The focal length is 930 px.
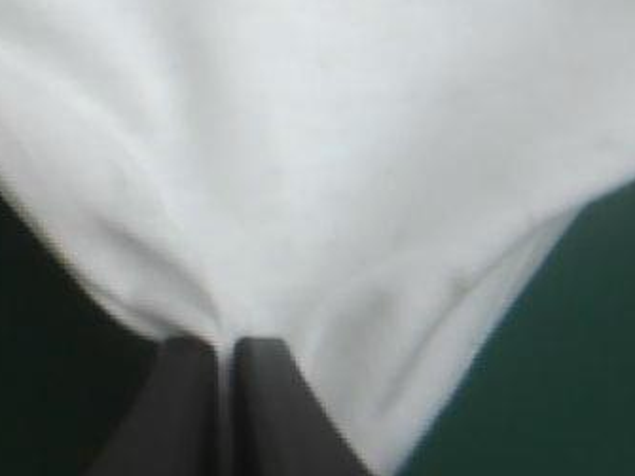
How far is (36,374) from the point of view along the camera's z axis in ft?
0.557

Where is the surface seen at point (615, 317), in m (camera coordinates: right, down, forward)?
(0.057, 0.015, 0.191)

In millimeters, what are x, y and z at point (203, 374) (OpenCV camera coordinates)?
(-13, 15, 105)

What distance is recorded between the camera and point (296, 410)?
0.098 metres

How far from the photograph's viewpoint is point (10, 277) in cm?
16.5

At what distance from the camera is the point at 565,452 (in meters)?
0.196

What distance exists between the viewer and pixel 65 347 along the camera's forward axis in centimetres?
16.9

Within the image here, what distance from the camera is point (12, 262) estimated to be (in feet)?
0.538

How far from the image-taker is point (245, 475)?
0.100 meters

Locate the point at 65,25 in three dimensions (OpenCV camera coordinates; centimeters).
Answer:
(-3.9, -3.3, 14.2)

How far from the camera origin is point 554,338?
189mm

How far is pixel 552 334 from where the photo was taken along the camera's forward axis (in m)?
0.189
